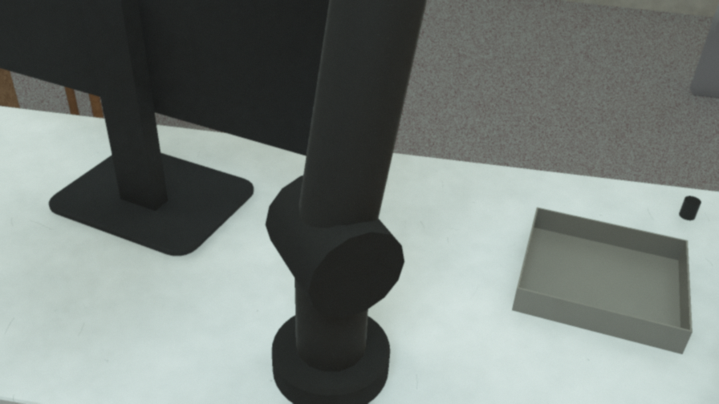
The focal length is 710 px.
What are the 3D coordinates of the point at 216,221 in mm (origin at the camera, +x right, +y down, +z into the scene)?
(-176, 24, 874)

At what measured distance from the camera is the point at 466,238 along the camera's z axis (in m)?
0.881

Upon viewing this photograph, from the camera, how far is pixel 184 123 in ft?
8.164

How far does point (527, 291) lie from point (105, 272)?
1.548 ft

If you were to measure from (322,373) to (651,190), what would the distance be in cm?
57.4

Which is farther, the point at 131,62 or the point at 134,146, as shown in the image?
the point at 134,146

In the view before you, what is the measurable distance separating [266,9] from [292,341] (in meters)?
0.323

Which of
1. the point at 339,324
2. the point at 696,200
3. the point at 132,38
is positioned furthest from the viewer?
the point at 696,200

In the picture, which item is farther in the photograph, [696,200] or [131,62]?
[696,200]

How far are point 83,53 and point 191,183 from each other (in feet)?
0.689

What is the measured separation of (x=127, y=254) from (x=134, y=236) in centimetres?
2.5

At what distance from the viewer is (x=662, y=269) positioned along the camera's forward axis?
0.841 metres

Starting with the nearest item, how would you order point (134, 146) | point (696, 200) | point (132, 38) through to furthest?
point (132, 38)
point (134, 146)
point (696, 200)

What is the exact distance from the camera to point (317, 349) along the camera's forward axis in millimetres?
643

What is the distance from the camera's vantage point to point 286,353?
673mm

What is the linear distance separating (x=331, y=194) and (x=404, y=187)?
42.7 centimetres

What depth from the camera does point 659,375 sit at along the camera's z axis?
2.339ft

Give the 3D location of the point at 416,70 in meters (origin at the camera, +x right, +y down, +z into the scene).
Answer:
(0.232, -0.541, 2.907)

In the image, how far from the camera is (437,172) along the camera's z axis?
0.999 metres

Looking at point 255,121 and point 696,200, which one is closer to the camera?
point 255,121

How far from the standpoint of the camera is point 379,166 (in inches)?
21.35

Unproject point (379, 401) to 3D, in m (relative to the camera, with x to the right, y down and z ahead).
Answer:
(0.019, 0.190, 0.674)

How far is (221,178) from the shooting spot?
3.119ft
